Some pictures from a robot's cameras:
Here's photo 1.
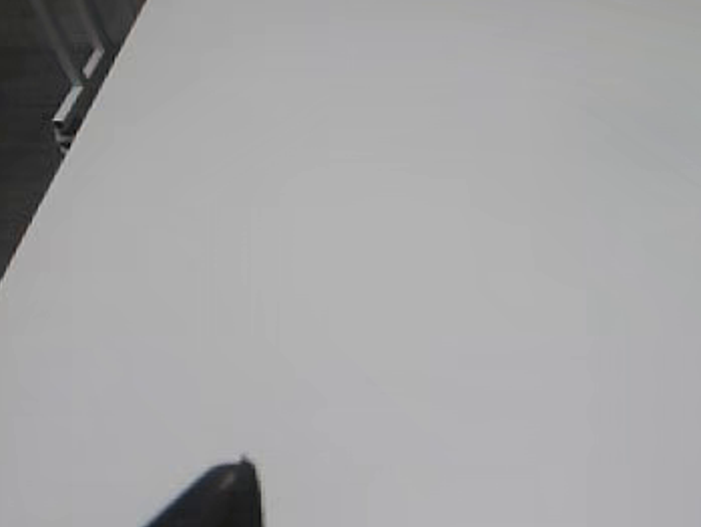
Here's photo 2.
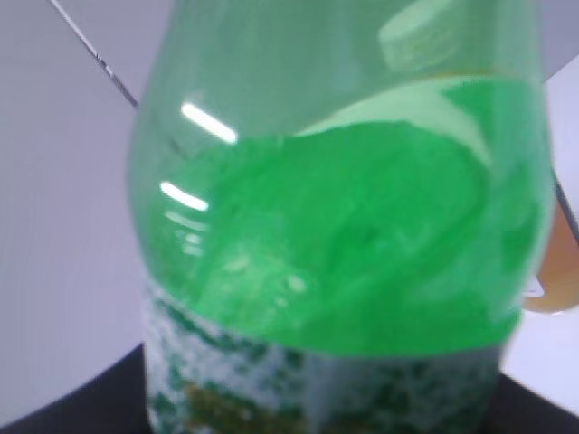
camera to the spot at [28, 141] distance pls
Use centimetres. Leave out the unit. 31.8
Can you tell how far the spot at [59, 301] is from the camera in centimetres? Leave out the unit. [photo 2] 34.3
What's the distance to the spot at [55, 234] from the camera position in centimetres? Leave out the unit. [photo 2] 33.4
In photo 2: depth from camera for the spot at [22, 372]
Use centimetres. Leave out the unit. 34.7
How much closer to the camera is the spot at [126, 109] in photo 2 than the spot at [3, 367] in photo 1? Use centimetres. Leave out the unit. 9.0
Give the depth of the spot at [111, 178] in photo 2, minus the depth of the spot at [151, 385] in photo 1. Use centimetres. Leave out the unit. -6.5
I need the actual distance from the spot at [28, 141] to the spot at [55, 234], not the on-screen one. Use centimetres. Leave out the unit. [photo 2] 7.0
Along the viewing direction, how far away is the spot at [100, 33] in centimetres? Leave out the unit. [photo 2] 31.1
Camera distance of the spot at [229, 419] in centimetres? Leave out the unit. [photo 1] 38.5
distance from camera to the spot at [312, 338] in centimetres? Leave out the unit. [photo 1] 40.8
